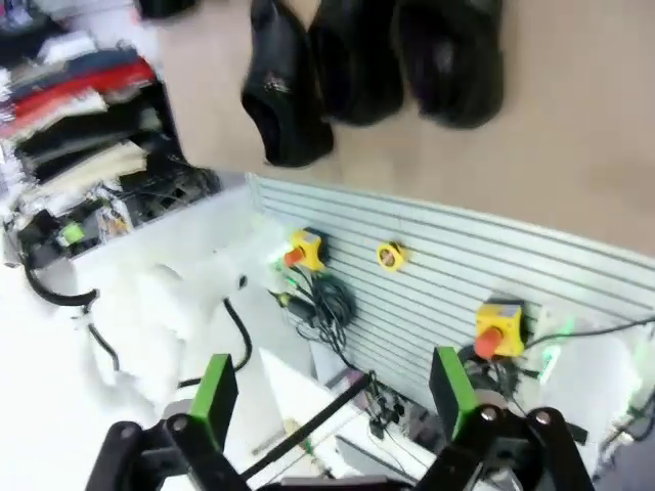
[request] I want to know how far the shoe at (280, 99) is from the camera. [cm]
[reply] 45.6 cm.
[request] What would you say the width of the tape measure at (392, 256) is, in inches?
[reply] 2.2 in.
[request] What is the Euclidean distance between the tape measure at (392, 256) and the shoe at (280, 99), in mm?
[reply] 386 mm.
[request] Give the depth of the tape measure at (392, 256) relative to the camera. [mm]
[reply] 722 mm.
